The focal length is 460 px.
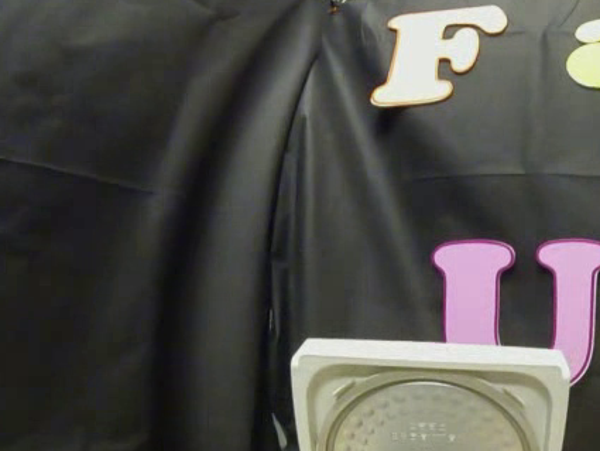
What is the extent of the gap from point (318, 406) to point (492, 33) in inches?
34.94

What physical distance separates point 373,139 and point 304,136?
0.451 ft

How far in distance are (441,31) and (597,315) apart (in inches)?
30.46

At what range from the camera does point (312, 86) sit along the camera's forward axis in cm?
97.0

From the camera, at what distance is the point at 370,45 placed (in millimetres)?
1012

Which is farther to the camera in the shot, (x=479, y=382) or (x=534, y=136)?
(x=534, y=136)

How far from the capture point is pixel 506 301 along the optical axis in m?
0.652

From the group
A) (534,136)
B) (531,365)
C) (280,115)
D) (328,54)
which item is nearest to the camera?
(531,365)

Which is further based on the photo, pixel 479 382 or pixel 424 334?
pixel 424 334

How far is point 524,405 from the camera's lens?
0.291 m

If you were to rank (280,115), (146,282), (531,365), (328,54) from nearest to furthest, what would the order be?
(531,365), (146,282), (280,115), (328,54)

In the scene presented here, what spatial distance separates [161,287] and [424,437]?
18.09 inches

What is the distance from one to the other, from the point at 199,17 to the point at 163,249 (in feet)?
1.478

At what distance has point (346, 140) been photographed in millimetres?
904

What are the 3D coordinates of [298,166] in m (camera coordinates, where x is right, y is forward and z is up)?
(-0.008, 0.872, 0.128)

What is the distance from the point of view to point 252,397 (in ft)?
2.397

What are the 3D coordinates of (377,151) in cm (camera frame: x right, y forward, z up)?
(14.4, 87.7, 16.5)

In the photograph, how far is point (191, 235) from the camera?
2.382 ft

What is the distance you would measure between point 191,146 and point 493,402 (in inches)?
24.49

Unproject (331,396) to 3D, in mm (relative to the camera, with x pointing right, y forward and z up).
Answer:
(20, 359, -162)

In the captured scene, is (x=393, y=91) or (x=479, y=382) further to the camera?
(x=393, y=91)

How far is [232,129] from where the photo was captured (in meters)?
0.824

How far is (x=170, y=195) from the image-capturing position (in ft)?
2.248
